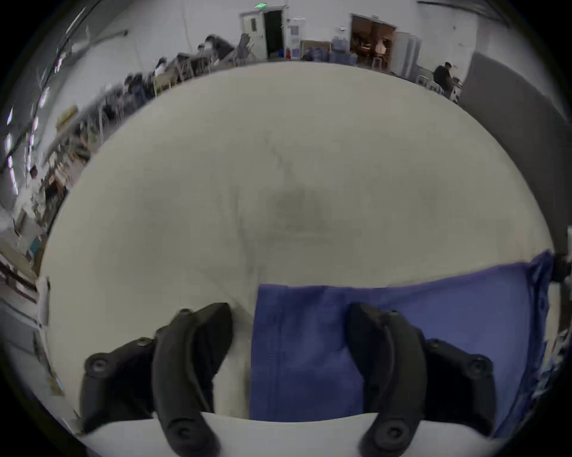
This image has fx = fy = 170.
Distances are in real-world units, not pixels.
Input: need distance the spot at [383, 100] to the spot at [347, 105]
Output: 10.5 centimeters
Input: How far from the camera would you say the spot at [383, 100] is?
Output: 26.1 centimeters
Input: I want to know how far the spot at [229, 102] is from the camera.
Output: 28.3 centimeters
